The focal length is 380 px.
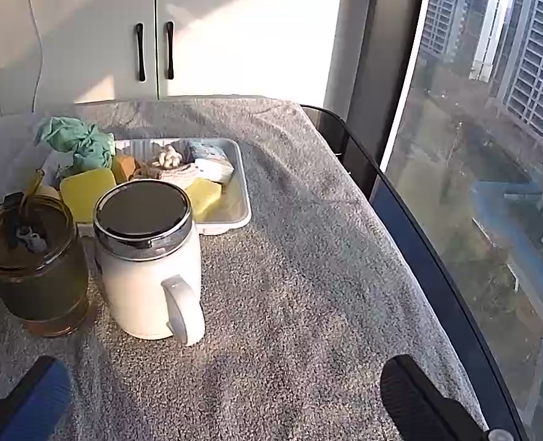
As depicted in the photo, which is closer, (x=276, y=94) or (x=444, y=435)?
(x=444, y=435)

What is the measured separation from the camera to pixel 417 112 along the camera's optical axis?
89.7 centimetres

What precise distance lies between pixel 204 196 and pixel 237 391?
231 mm

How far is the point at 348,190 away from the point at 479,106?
52.9 centimetres

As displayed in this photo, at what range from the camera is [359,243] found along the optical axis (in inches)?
17.75

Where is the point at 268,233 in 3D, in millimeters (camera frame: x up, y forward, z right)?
(-15, 442, -4)

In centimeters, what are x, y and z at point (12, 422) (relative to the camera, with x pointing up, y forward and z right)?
(-4.7, 6.3, -5.9)

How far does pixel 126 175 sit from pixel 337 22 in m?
0.619

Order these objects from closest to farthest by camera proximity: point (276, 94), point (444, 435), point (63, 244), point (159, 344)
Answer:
point (444, 435) → point (63, 244) → point (159, 344) → point (276, 94)

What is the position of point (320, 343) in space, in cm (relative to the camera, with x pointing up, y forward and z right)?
(-11.2, 33.5, 4.7)

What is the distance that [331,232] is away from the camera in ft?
1.507

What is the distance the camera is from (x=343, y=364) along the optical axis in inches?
12.55

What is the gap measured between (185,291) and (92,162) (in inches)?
9.88

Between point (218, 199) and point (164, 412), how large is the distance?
25.9cm

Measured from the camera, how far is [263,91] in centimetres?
84.0

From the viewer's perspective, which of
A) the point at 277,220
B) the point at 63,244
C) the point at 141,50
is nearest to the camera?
the point at 63,244

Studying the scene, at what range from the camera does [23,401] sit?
0.071m

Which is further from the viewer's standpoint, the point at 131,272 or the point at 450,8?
the point at 450,8

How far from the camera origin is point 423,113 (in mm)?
911

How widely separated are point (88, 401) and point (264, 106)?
2.035ft

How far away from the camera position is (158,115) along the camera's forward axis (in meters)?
0.657

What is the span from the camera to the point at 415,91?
0.872 meters

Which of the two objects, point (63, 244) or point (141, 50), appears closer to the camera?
point (63, 244)
